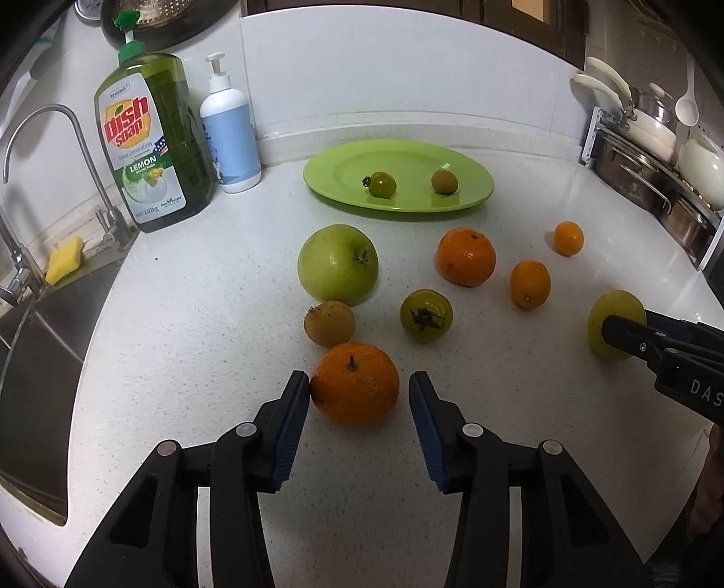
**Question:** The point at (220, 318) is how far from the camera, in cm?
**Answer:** approx. 17.7 centimeters

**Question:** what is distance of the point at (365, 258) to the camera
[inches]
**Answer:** approx. 6.3 inches

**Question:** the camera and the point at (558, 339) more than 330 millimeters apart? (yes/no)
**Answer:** no

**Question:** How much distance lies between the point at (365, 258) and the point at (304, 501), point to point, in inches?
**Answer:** approx. 5.3 inches

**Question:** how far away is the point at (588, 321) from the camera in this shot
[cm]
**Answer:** approx. 14.8 centimeters

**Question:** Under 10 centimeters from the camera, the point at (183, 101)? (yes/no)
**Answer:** no

